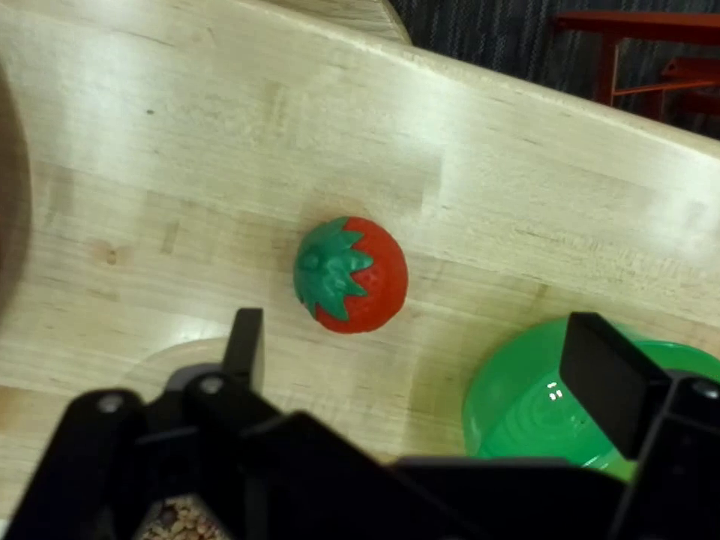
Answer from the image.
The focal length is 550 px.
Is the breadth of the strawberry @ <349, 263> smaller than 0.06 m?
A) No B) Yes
B)
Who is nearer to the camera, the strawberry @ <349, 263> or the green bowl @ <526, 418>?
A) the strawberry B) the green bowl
A)
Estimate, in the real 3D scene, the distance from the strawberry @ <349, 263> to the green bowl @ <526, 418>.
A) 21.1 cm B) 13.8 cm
B)
